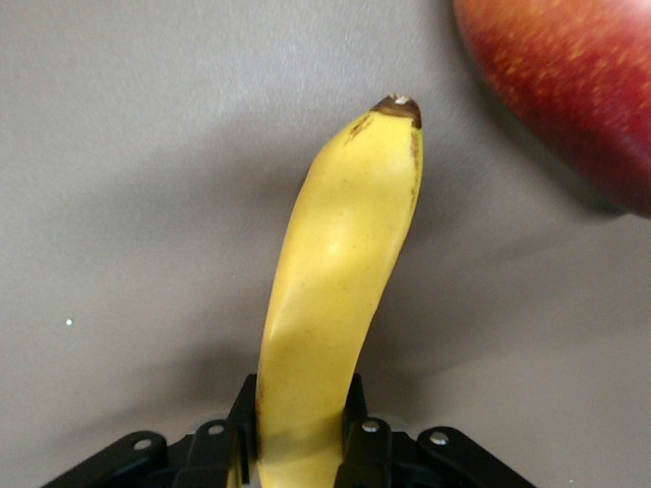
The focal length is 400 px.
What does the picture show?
A black gripper holds a yellow banana over a plain grey surface, with part of a red fruit at the upper right.
What's the depth of point (x=312, y=347) in this frame in cm?
12.0
What is the Euclidean distance between the banana at (x=336, y=296) and the mango-like fruit at (x=570, y=90) in cm?
8.2
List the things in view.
A banana, a red and orange fruit, a black gripper and a grey surface.
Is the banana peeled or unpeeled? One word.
Unpeeled
